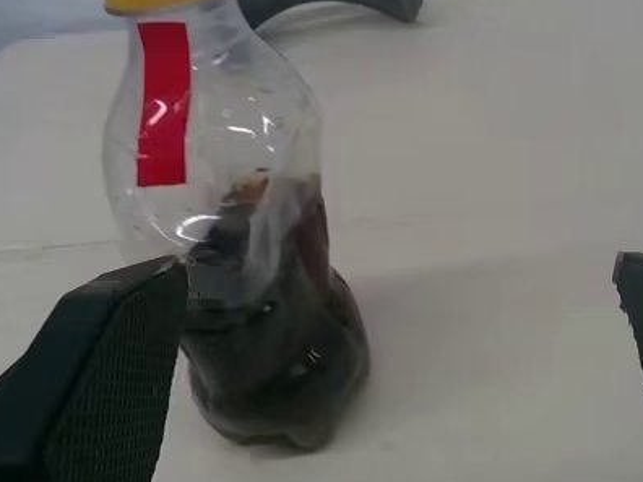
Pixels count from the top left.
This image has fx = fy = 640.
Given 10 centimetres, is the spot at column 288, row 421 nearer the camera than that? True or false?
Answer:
False.
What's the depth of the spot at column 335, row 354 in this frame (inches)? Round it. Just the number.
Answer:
8
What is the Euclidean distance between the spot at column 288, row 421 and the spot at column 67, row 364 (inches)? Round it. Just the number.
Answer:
5
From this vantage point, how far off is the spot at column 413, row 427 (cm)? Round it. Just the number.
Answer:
20
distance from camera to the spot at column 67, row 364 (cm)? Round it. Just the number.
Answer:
7
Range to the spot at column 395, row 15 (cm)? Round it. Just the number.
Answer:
51
